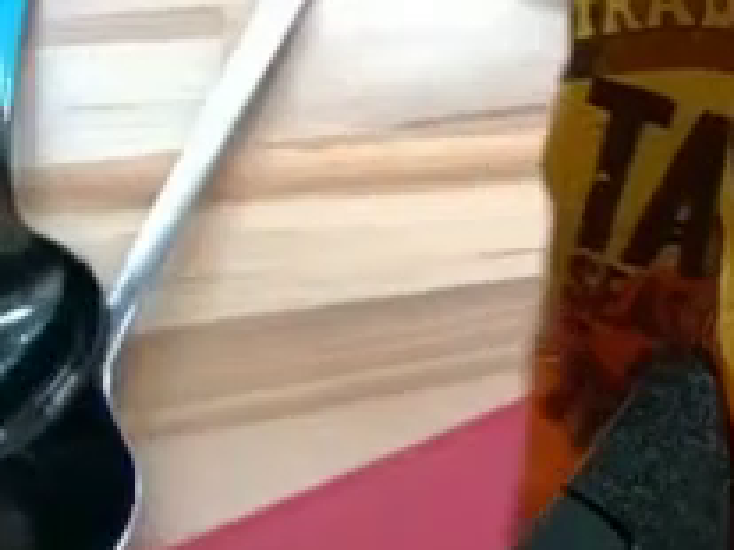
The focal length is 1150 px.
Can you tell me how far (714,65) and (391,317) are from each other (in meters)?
0.160

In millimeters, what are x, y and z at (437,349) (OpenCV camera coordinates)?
(16, 15, 246)

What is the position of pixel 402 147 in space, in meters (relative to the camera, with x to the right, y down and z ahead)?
(0.009, -0.030, 0.272)

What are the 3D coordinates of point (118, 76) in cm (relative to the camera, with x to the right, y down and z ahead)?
(-5.6, -4.7, 28.4)

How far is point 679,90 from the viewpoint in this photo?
9.7 cm

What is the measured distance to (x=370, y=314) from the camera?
0.251 metres

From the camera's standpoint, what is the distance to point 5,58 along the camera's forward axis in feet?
0.931

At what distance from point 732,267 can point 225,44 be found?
213 mm

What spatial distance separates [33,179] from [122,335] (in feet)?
0.151

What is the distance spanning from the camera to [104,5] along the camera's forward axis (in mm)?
295

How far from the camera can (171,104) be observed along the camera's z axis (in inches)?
11.01

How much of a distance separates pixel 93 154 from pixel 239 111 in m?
0.033

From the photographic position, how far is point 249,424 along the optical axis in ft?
0.787

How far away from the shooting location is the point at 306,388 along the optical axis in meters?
0.243

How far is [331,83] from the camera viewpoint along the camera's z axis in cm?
28.2

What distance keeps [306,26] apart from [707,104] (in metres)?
0.206

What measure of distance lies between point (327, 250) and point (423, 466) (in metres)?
0.102

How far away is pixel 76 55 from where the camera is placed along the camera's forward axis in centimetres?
28.8
